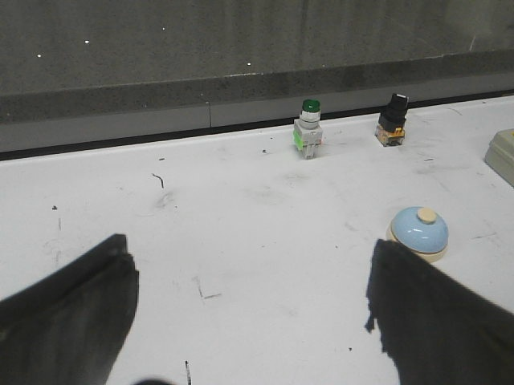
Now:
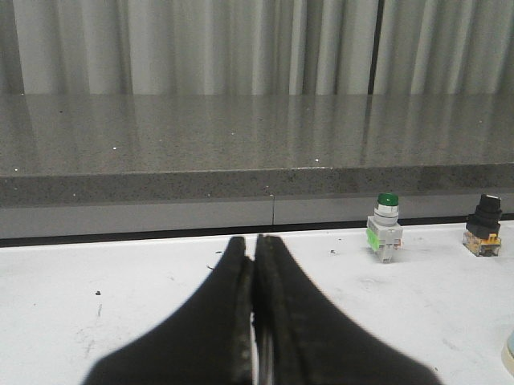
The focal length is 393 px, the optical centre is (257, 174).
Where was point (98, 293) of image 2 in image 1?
[54, 207]
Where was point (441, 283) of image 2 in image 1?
[351, 174]
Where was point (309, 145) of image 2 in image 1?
[242, 43]
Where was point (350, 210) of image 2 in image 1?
[281, 109]
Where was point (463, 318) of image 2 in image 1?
[363, 204]
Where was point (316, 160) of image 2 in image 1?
[249, 63]
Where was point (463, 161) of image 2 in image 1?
[383, 58]
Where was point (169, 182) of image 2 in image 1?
[103, 96]
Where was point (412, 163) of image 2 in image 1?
[337, 63]
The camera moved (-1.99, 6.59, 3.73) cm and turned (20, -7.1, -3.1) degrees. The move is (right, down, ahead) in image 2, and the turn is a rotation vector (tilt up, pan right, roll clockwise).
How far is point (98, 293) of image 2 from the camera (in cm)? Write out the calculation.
In image 1: (54, 207)
Lens distortion: small
With the camera's turn undone = (54, 207) rotated by (-20, 7.1, 3.1) degrees = (93, 339)
Shift in y = 339 - 293 = 46 px
Pixels from centre = 339 - 174 = 165 px
Depth = (focal length * move down - pixels from centre * move ahead) / shift = (393 * 6.59 - 165 * 3.73) / 46 = (2589.87 - 615.45) / 46 = 1974.42 / 46 = 42.9 cm
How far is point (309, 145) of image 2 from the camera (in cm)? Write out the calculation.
In image 1: (242, 43)
Lens distortion: small
With the camera's turn undone = (242, 43) rotated by (-20, 7.1, 3.1) degrees = (294, 185)
Shift in y = 185 - 145 = 40 px
Pixels from centre = 185 - 174 = 11 px
Depth = (focal length * move down - pixels from centre * move ahead) / shift = (393 * 6.59 - 11 * 3.73) / 40 = (2589.87 - 41.03) / 40 = 2548.84 / 40 = 63.7 cm
